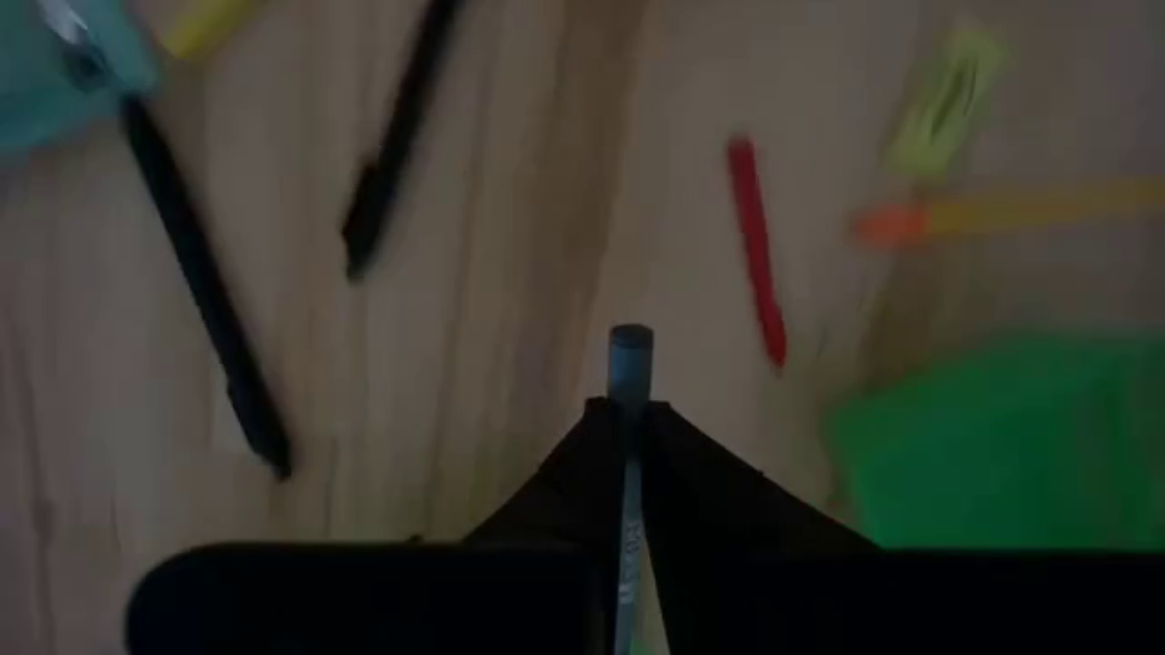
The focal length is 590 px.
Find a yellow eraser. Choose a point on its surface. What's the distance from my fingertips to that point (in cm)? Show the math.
Where the fingertips would meet: at (641, 436), depth ≈ 11.0 cm
Yellow eraser: at (965, 71), depth ≈ 20.4 cm
Ahead = object depth - fingertip depth = 20.4 - 11.0 = 9.4 cm
Right of the fingertips ≈ 12.3 cm
Down from the fingertips ≈ -11.1 cm
Total distance = sqrt(ahead^2 + right^2 + down^2) = sqrt(9.4^2 + 12.3^2 + (-11.1)^2) = 19.0 cm
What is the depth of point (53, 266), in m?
0.210
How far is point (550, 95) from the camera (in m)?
0.203
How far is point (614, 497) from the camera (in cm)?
7.0
